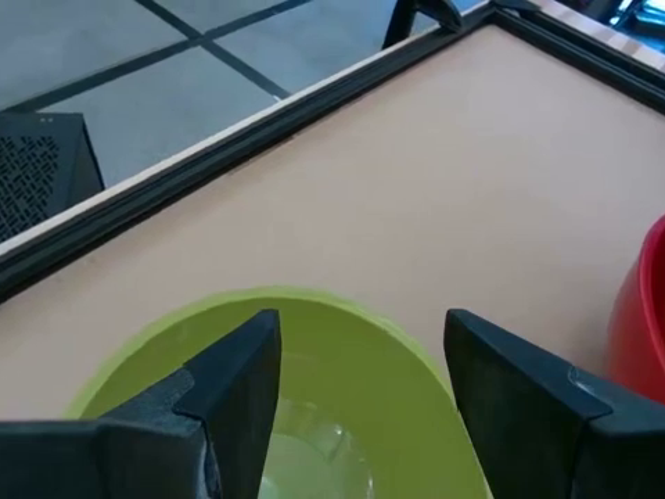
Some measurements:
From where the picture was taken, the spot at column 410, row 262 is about 378 mm away.
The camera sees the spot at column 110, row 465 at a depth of 37 mm.
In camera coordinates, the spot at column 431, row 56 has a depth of 603 mm.
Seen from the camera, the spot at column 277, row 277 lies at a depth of 346 mm.
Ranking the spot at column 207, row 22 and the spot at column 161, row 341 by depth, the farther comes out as the spot at column 207, row 22.
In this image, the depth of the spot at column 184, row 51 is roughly 2111 mm.
